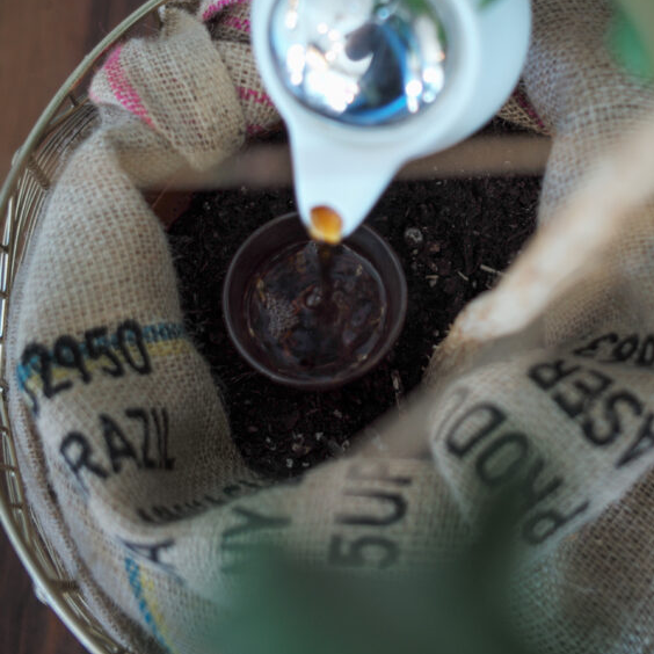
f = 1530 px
Prompt: From the camera, how far is the white ceramic teapot at [379, 41]? No need to be exact.
Response: It's 670 millimeters away.

Prompt: The teapot spout is how far from the camera? No need to be exact.
Response: 719 millimeters from the camera.

Prompt: How far from the camera would you say the teapot lid is? No need to be exact.
Response: 662 millimeters or so.

Prompt: Checking: how far is the teapot lid at [363, 28] from the white ceramic teapot at [379, 41]? No need to be exact.
Response: 11 millimeters or so.

